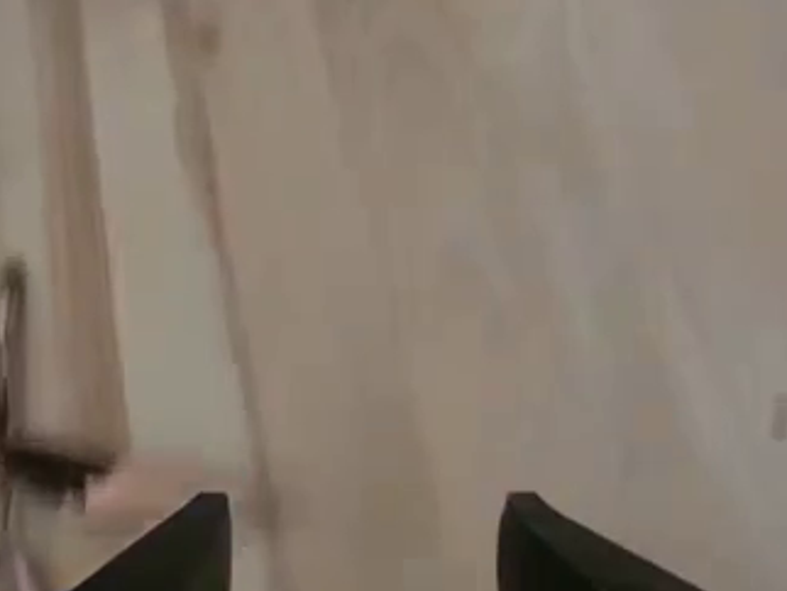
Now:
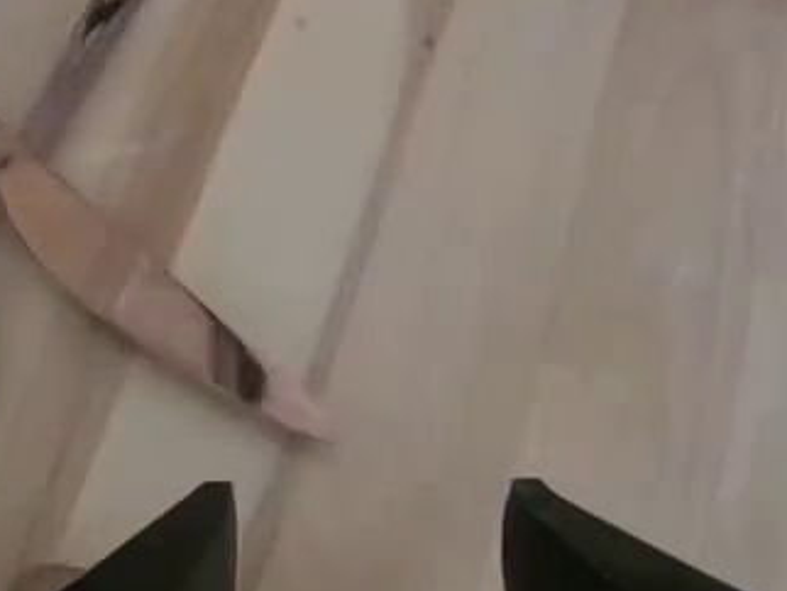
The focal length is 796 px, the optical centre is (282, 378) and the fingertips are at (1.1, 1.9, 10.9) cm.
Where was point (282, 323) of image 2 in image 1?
[219, 441]
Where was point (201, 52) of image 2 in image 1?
[76, 287]
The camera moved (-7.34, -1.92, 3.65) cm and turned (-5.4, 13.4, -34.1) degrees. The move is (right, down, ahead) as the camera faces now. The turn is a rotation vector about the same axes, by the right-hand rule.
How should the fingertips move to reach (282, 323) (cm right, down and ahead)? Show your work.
In image 1: (219, 441)
Lens distortion: small
With the camera's turn undone = (219, 441) rotated by (5.4, -13.4, 34.1) degrees = (32, 267)
Parallax in x = 32 - 282 = -250 px
Pixels from centre = 32 - 282 = -250 px
Depth = (focal length × move right - pixels from centre × move ahead) / parallax = (796 × (-7.34) - (-250) × 3.65) / (-250) = (-5842.64 - (-912.5)) / (-250) = -4930.14 / (-250) = 19.7 cm
Right of the camera = (x - centre x) × depth / focal length = (282 - 282) × 19.7 / 796 = 0.0 cm
Down from the camera = (y - centre y) × depth / focal length = (323 - 378) × 19.7 / 796 = -1.4 cm
Offset = (right, down, depth) - fingertips = (0.0, -1.4, 19.7) - (1.1, 1.9, 10.9) = (-1.1, -3.3, 8.8) cm
Is that point where the fingertips would close? no
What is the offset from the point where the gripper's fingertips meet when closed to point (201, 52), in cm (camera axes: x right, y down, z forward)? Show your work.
In image 1: (76, 287)
Lens distortion: small
With the camera's turn undone = (76, 287) rotated by (5.4, -13.4, 34.1) degrees = (-12, 34)
Parallax in x = -12 - 201 = -213 px
Pixels from centre = -12 - 282 = -294 px
Depth = (focal length × move right - pixels from centre × move ahead) / parallax = (796 × (-7.34) - (-294) × 3.65) / (-213) = (-5842.64 - (-1073.1)) / (-213) = -4769.54 / (-213) = 22.4 cm
Right of the camera = (x - centre x) × depth / focal length = (201 - 282) × 22.4 / 796 = -2.3 cm
Down from the camera = (y - centre y) × depth / focal length = (52 - 378) × 22.4 / 796 = -9.2 cm
Offset = (right, down, depth) - fingertips = (-2.3, -9.2, 22.4) - (1.1, 1.9, 10.9) = (-3.4, -11.1, 11.5) cm
Is that point where the fingertips would close? no
